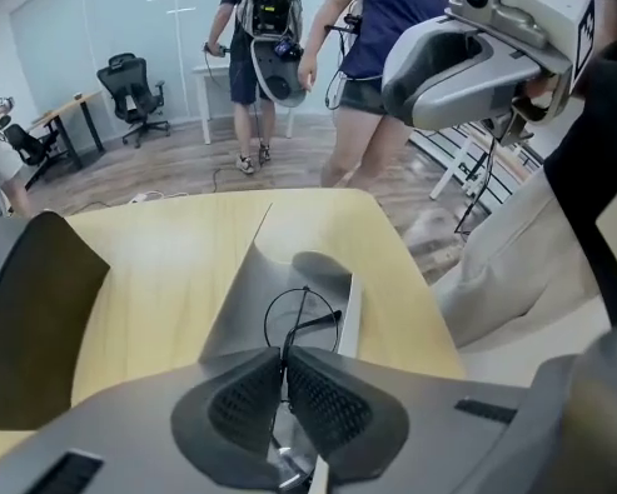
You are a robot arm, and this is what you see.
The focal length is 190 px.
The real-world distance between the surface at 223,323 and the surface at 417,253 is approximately 167.2 cm.
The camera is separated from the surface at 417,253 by 149.1 cm.
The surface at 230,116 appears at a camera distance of 240.5 cm.
